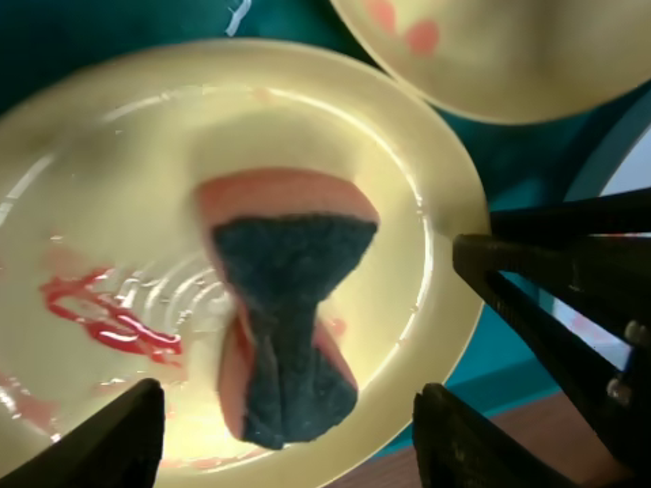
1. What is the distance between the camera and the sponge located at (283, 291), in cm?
Maybe 12.3cm.
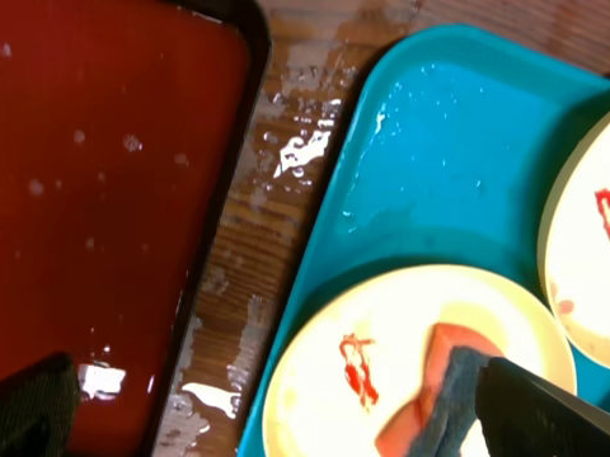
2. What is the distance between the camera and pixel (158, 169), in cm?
Maybe 21.1cm.
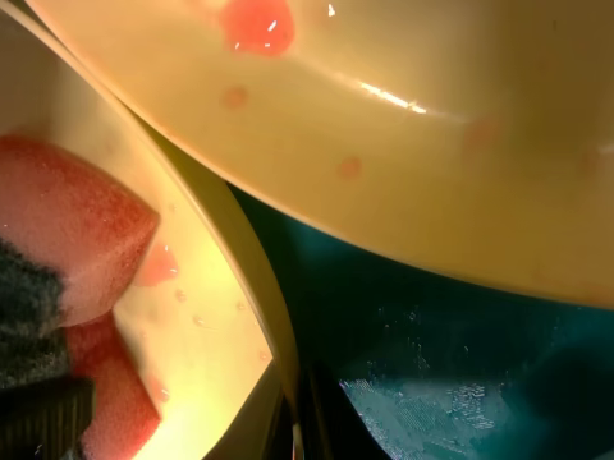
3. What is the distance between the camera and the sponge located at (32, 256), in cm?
Maybe 8.2cm.
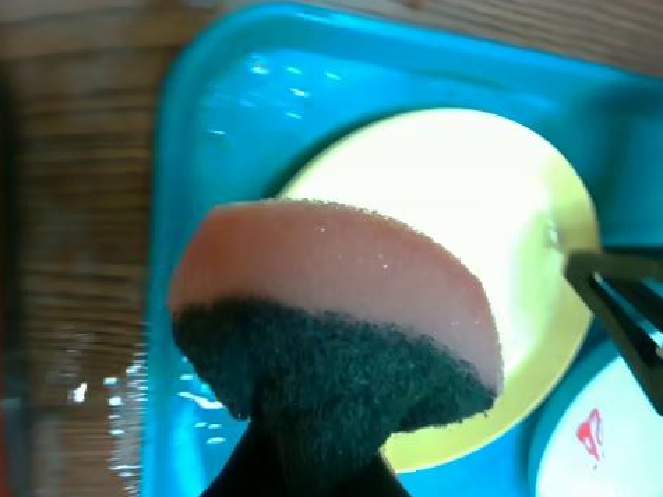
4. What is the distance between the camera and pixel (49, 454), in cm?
Maybe 21.2cm.
